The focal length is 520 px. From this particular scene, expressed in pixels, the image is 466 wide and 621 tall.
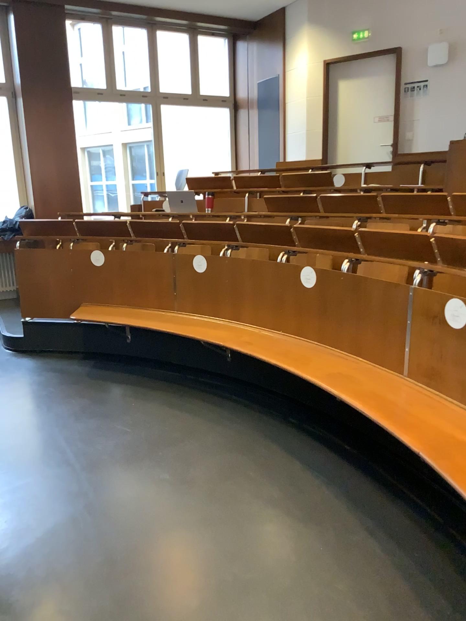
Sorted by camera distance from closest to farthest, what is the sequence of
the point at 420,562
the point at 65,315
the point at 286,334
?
the point at 420,562 < the point at 286,334 < the point at 65,315

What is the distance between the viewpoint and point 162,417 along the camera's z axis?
347cm

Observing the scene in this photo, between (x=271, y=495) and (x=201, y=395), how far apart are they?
4.43ft

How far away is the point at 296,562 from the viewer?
6.91 ft

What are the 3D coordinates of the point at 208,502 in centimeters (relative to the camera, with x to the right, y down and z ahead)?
(-11, 97, 252)

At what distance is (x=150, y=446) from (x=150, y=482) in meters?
0.39

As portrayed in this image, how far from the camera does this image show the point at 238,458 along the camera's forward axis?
2912 millimetres

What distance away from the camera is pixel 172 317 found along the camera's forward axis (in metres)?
4.08

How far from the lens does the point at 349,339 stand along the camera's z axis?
10.2 feet

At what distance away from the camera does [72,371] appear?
435 cm

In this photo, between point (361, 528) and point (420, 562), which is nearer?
point (420, 562)

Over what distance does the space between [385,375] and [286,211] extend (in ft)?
7.15

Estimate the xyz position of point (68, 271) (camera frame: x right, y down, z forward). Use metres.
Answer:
(-1.49, -0.29, 4.70)

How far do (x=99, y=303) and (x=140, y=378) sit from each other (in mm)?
904

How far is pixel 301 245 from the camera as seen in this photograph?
3555mm

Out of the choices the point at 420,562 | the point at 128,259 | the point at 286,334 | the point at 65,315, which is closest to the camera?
the point at 420,562

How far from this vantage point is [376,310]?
9.50 ft

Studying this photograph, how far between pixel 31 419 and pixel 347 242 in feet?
7.82

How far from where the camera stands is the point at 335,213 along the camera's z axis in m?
4.12

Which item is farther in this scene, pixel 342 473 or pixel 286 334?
pixel 286 334

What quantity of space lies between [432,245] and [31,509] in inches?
94.3

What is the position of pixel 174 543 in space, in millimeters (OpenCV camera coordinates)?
(-248, 1039, 2238)

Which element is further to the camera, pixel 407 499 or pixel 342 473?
pixel 342 473
